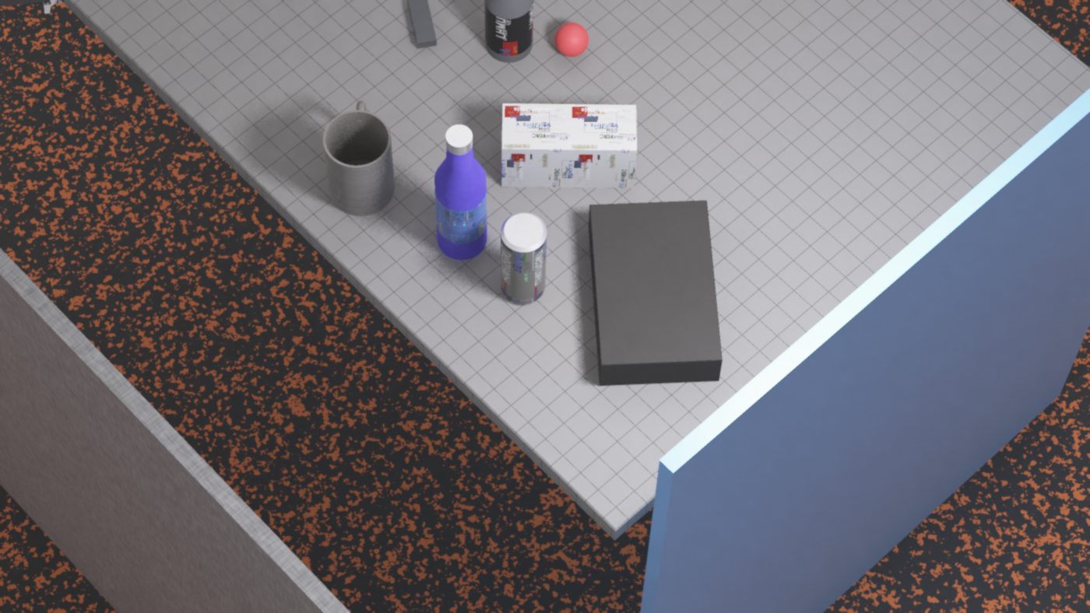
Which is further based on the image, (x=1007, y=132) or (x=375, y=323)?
(x=375, y=323)

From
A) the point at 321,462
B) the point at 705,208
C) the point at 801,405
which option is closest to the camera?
the point at 801,405

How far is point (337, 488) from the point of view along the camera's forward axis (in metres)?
3.752

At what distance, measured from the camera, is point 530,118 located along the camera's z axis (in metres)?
3.071

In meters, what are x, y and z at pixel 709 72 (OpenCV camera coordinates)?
(0.206, -0.292, 3.211)

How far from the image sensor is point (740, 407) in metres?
2.659

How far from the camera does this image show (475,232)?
9.946ft

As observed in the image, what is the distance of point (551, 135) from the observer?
3060 millimetres

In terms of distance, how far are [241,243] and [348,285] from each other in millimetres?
181

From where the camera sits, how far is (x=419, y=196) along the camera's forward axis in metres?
3.120

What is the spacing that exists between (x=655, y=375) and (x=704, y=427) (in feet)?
1.117

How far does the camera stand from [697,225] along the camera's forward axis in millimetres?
3043

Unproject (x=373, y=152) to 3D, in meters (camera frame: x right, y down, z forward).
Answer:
(-0.208, -0.187, 3.119)

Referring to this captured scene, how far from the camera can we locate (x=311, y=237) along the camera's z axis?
3101mm

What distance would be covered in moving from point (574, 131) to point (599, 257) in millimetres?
160

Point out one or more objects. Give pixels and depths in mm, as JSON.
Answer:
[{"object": "box", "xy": [654, 293], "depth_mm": 2999}]

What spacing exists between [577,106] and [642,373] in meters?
0.342

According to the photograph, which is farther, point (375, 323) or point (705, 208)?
point (375, 323)
